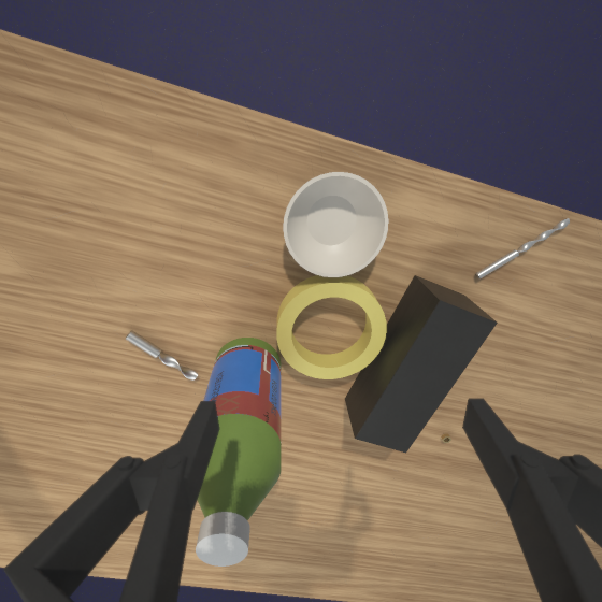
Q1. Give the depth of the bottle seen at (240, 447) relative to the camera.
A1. 23.7 cm

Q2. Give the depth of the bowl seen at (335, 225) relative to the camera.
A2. 31.3 cm

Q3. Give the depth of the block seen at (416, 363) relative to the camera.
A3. 31.1 cm

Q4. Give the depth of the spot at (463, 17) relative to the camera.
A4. 101.1 cm

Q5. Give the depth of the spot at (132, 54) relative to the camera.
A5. 100.5 cm

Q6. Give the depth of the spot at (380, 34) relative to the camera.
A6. 101.7 cm

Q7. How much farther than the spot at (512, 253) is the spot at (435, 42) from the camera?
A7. 70.0 cm

